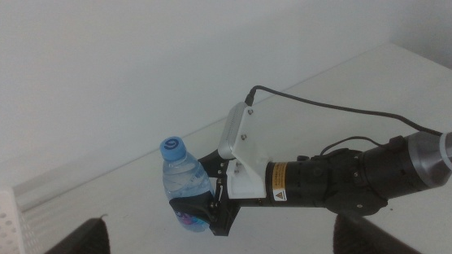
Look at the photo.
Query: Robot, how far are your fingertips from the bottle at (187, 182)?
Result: About 355 millimetres from the bottle at (187, 182).
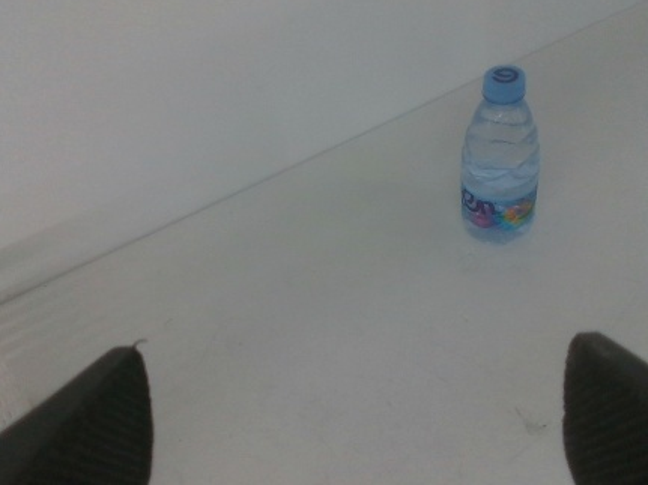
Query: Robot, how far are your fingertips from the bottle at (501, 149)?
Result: About 439 millimetres from the bottle at (501, 149).
